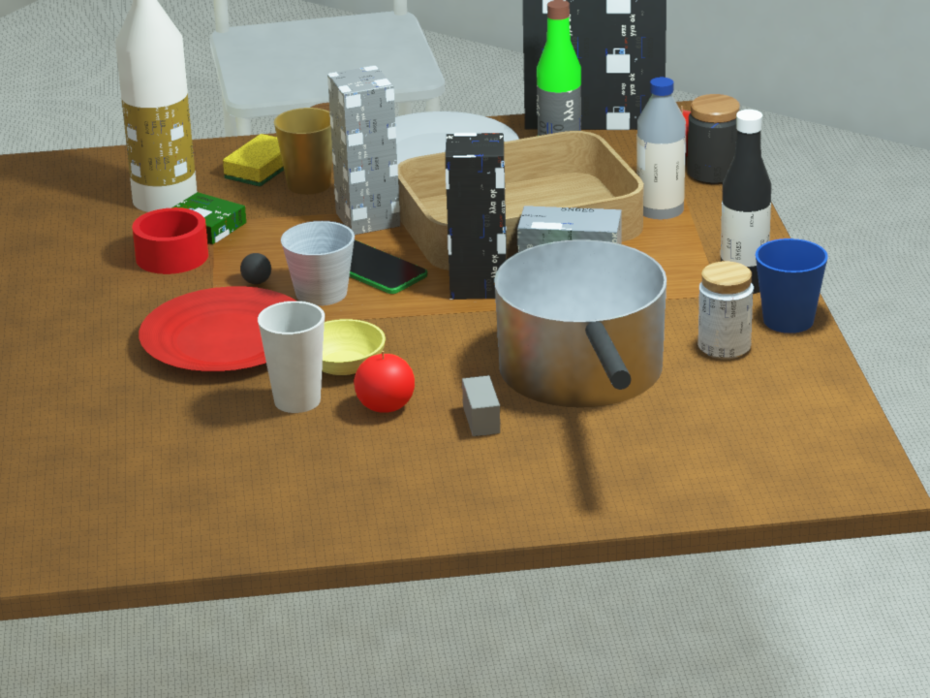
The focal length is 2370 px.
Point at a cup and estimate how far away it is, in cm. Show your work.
Pixel: (294, 353)
Edge pixels: (291, 301), (291, 412)
Size in the image = 412 - 301 = 111 px
Real size ~ 12.8 cm
Distance from the camera = focal length * real size / size in the image = 2370 * 12.8 / 111 = 273.3 cm
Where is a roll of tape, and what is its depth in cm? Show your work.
Pixel: (170, 240)
Edge pixels: (134, 244), (206, 236)
Size in the image = sqrt((206 - 134)**2 + (244 - 236)**2) = 72 px
Real size ~ 9.3 cm
Distance from the camera = focal length * real size / size in the image = 2370 * 9.3 / 72 = 306.1 cm
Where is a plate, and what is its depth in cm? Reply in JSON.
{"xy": [209, 329], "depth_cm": 290.6}
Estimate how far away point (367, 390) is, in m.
2.70
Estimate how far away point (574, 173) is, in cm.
325.6
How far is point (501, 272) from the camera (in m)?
2.79
